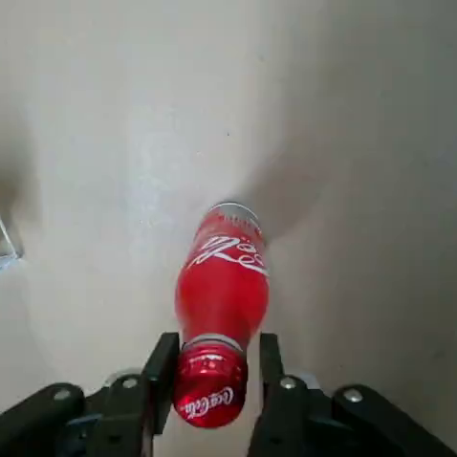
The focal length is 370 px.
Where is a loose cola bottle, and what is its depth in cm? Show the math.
Location: (221, 290)
Opposite edges: (176, 314), (263, 316)
Span in the image = sqrt((263 - 176)^2 + (316 - 314)^2) = 87 px
Actual span: about 4.2 cm
Distance = focal length * actual span / span in the image = 370 * 4.2 / 87 = 17.9 cm
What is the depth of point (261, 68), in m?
0.269
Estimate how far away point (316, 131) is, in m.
0.280
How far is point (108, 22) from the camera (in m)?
0.266
